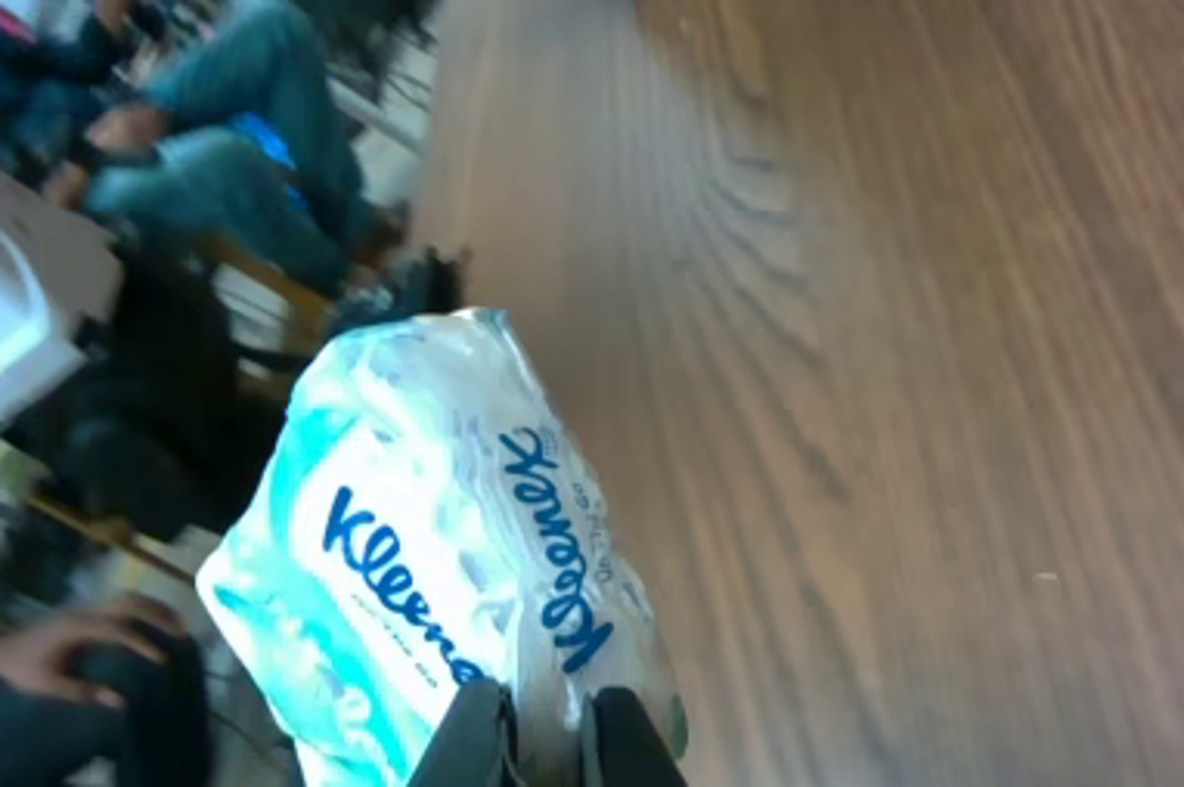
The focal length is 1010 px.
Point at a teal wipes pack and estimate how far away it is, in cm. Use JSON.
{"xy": [416, 571], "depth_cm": 10.6}
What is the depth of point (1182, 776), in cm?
18.6
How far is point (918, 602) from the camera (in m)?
0.24
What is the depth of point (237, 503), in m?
0.40
